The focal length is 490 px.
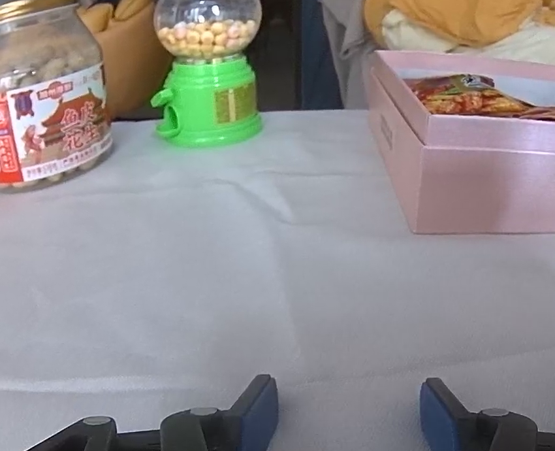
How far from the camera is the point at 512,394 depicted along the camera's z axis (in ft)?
0.501

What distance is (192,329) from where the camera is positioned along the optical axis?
195mm

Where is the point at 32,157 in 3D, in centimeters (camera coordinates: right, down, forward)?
(-17.8, -5.2, 32.2)

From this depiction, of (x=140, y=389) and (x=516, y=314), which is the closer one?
(x=140, y=389)

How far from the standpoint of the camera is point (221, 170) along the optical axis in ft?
1.103

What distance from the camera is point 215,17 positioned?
347 mm

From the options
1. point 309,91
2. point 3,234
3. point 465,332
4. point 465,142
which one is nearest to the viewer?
point 465,332

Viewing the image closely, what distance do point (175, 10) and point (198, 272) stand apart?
224 mm

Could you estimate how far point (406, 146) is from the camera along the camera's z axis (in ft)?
0.861

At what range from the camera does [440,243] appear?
0.242 metres

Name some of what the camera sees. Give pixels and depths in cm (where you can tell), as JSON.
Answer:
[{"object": "clear peanut jar", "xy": [40, 104]}, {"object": "pink open box", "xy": [553, 189], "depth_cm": 23.3}, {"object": "red snack bag", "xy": [468, 98], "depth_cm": 31.3}, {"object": "green candy dispenser", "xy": [208, 59], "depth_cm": 36.7}]

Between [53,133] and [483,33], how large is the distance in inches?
33.56

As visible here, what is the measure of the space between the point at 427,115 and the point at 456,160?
0.027m

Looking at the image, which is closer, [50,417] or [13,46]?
[50,417]

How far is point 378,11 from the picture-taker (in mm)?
1138

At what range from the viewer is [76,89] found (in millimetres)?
325

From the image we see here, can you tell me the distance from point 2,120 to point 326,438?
0.994 feet

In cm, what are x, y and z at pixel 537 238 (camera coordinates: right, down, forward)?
(14.1, 0.5, 24.2)
